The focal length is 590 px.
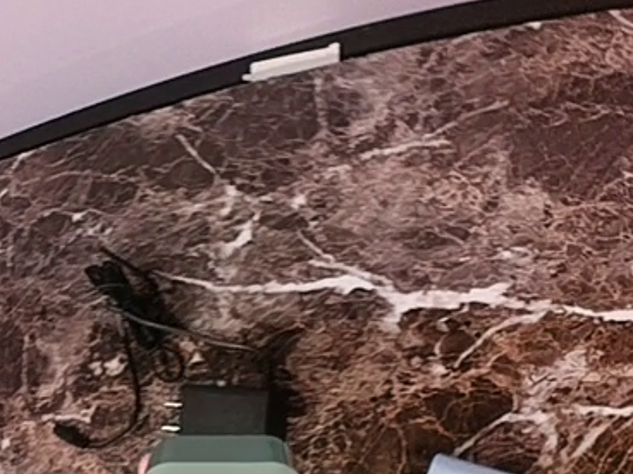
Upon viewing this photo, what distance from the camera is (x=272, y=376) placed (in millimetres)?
292

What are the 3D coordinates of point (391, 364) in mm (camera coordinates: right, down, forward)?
(36, 60, 274)

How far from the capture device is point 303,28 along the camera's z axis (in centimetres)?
35.7

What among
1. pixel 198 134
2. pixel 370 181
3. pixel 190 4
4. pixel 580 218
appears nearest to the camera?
pixel 580 218

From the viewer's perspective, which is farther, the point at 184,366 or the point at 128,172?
the point at 128,172

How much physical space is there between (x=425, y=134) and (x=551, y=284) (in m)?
0.100

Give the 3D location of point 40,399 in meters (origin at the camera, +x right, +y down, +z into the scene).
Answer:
(-0.176, 0.105, 0.340)

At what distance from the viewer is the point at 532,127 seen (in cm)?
28.3

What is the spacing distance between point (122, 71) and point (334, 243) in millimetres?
207

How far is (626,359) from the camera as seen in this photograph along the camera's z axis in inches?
9.29

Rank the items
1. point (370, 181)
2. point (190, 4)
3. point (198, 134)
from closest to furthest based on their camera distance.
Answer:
point (370, 181)
point (190, 4)
point (198, 134)

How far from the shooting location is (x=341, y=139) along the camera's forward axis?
1.048ft

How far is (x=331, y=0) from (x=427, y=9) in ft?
0.198

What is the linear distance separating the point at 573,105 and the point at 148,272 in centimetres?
25.4

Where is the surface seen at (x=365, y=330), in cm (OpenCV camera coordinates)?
(2.4, 4.5, 28.3)

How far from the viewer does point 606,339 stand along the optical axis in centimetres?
24.2

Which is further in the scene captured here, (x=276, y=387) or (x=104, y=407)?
(x=104, y=407)

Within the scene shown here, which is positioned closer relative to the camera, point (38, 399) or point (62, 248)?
point (38, 399)

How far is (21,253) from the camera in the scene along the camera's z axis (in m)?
0.385

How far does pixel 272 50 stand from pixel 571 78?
7.52 inches

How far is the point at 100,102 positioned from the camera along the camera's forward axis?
425mm

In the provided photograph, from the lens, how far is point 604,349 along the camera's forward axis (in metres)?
0.241

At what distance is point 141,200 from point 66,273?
2.88 inches
